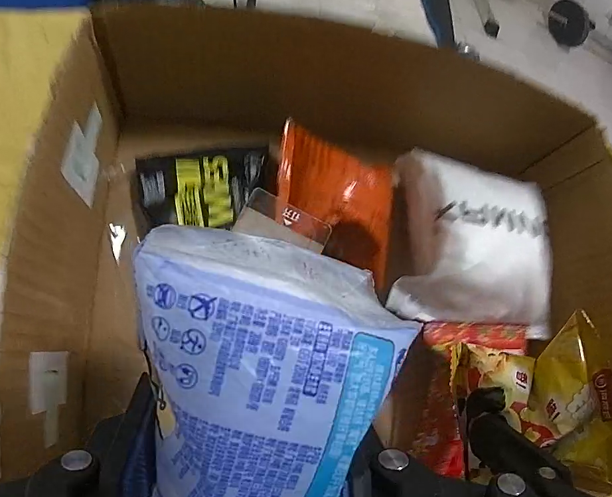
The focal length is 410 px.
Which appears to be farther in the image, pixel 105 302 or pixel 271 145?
pixel 271 145

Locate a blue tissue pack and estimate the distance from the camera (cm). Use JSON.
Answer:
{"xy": [254, 422], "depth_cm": 6.8}

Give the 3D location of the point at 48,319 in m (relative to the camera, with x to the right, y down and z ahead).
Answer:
(-0.121, 0.033, 0.163)

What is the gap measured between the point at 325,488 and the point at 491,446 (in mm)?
79

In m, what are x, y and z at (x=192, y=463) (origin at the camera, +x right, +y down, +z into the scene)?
(-0.021, 0.042, 0.069)

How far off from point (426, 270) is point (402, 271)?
0.03 m

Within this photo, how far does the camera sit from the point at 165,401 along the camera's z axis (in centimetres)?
7.1

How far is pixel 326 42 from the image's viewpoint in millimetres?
200

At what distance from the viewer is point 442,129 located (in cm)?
26.9

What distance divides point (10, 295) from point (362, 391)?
138 mm

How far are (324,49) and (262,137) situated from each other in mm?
88

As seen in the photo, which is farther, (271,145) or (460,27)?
(460,27)

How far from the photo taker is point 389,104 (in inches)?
9.77

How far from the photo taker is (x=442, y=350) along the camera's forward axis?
232mm

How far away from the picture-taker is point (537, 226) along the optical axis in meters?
0.24

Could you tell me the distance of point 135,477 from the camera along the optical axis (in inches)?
2.57

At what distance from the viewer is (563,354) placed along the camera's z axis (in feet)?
0.44
